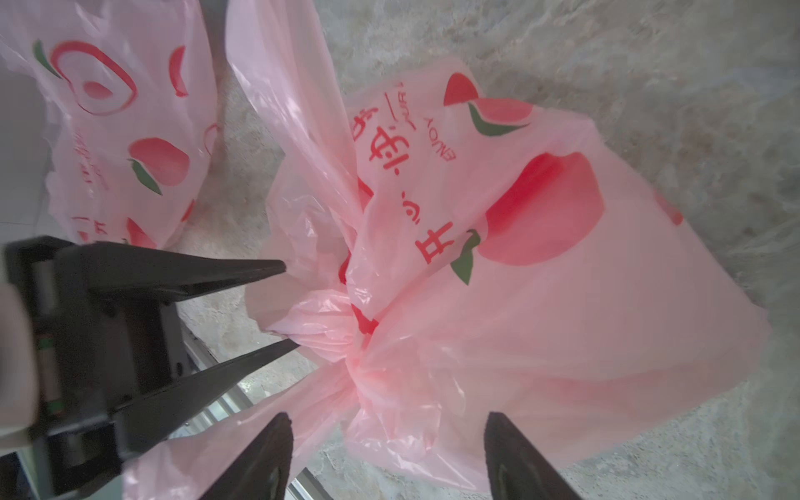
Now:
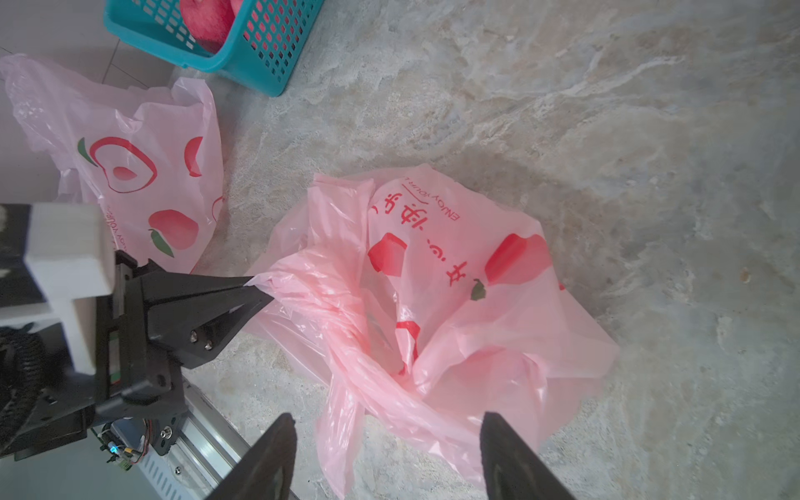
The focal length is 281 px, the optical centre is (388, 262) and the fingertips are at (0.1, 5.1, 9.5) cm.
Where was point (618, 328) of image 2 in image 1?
[753, 303]
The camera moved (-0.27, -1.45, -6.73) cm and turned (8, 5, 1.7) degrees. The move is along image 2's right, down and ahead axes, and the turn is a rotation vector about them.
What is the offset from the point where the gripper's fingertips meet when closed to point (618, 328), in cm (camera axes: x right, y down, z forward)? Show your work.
Same point in image 1: (753, 303)
Lens distortion: small
With the camera's turn undone = (753, 303) rotated by (-8, -5, -1.7) degrees = (703, 328)
Disparity in x = 703 - 618 = 85 px
Pixels from centre = 703 - 388 = 315 px
Depth = (focal length * move right - pixels from centre * move ahead) / disparity = (281 * (-0.27) - 315 * (-6.73)) / 85 = (-75.87 - (-2119.95)) / 85 = 2044.08 / 85 = 24.0 cm
Right of the camera: about 19.8 cm
Down from the camera: about 5.3 cm
From the fingertips = (right, down, depth) - fingertips = (19.8, 5.3, 24.0) - (0.1, 5.1, 9.5) = (19.7, 0.2, 14.5) cm
Would closing now pinch that exact spot? no
